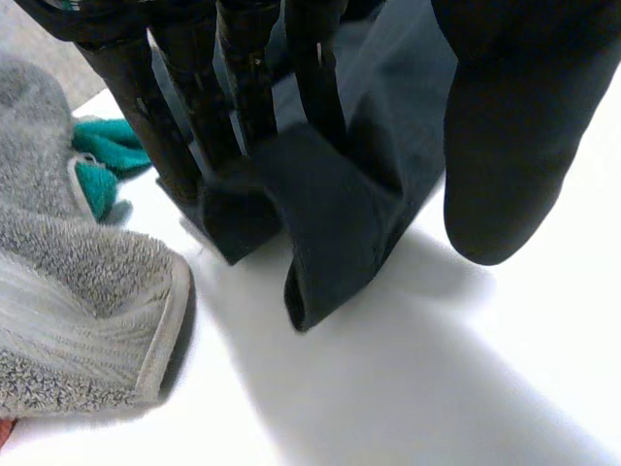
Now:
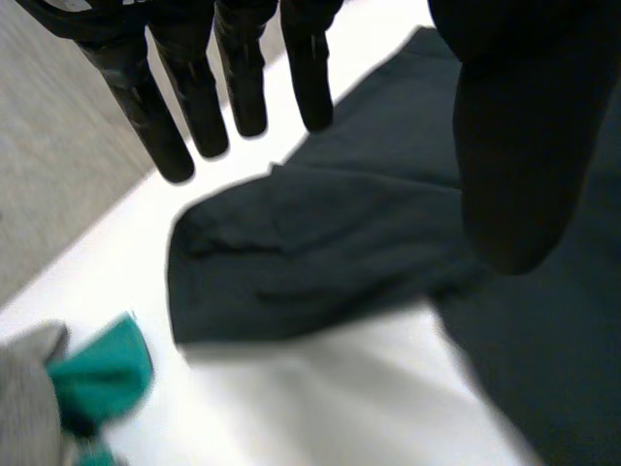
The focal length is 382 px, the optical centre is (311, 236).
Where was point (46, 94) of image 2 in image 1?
out of view
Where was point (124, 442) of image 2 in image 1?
[131, 188]
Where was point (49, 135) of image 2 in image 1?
out of view
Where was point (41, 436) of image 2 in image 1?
[51, 130]
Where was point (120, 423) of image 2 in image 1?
[131, 177]
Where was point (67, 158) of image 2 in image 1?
out of view
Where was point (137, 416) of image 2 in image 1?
[146, 172]
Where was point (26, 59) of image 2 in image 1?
out of view
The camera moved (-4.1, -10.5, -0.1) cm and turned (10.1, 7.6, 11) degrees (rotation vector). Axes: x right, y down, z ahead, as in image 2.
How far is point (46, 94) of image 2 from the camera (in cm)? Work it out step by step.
Same point in image 1: out of view, so can't triangulate
Depth ≈ 58.4 cm
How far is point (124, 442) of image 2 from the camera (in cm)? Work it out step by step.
Same point in image 1: (131, 188)
Lens distortion: small
With the camera's turn undone = (131, 188) rotated by (-10.1, -7.6, -11) degrees = (65, 297)
Parallax in y = 297 - 442 = -145 px
Pixels from centre = 297 - 236 = 61 px
Depth = (focal length * move down - pixels from centre * move ahead) / parallax = (382 * (-10.5) - 61 * (-0.1)) / (-145) = (-4011 - (-6.1)) / (-145) = -4004.9 / (-145) = 27.6 cm
